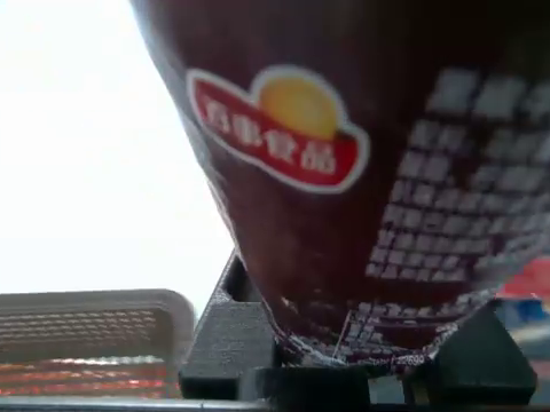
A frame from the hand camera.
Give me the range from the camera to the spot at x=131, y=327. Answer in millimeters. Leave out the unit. 317
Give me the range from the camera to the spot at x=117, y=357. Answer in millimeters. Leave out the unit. 331
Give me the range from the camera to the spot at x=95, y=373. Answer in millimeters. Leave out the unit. 333
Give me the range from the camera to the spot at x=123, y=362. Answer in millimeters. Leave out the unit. 332
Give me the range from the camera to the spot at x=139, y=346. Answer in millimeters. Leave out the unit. 324
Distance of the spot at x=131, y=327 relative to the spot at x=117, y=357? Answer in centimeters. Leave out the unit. 3.7
